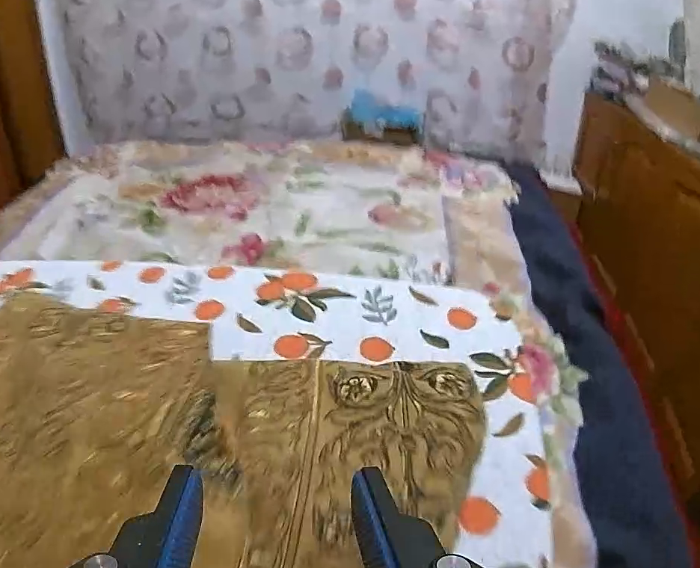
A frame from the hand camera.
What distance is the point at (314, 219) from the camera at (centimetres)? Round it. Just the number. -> 93
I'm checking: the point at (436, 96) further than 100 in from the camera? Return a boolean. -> False
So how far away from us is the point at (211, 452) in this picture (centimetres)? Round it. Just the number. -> 19
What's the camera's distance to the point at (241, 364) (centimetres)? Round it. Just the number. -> 24
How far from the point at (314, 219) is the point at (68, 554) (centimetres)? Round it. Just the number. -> 83
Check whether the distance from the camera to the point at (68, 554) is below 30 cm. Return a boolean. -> True
